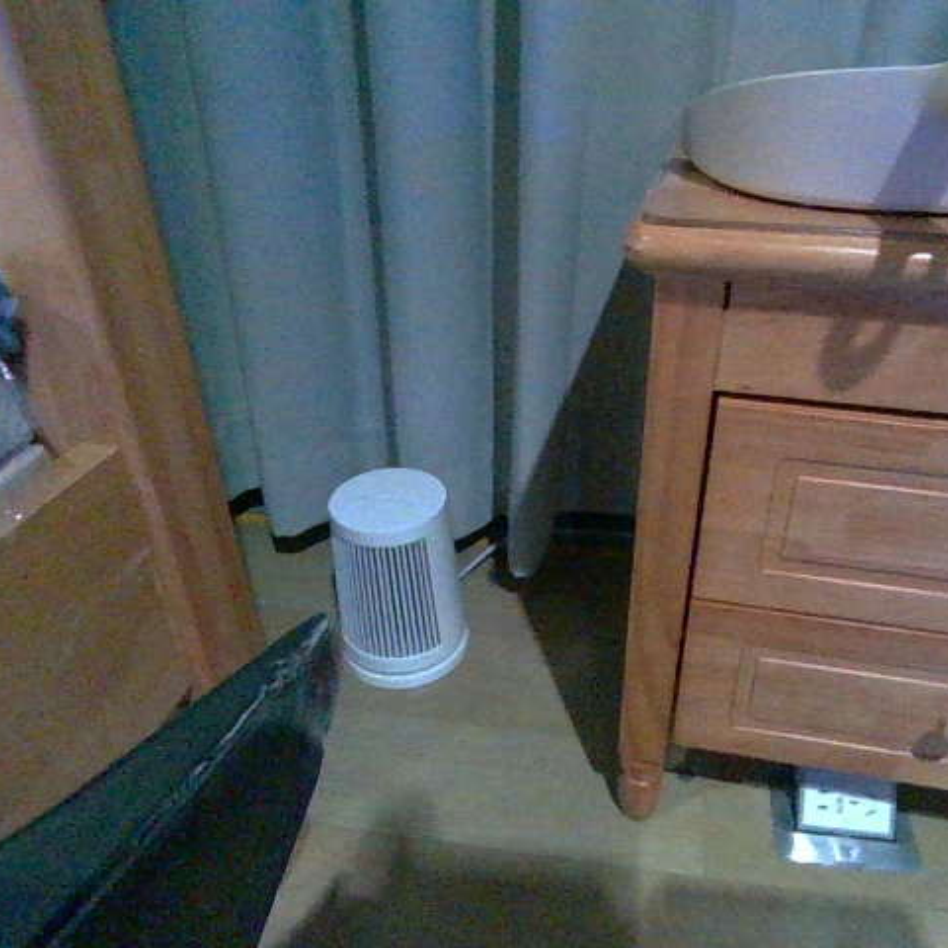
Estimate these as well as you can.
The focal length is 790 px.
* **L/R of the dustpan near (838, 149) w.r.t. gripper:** right
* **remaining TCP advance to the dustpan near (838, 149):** 34.0 centimeters
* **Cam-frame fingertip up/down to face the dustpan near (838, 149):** up
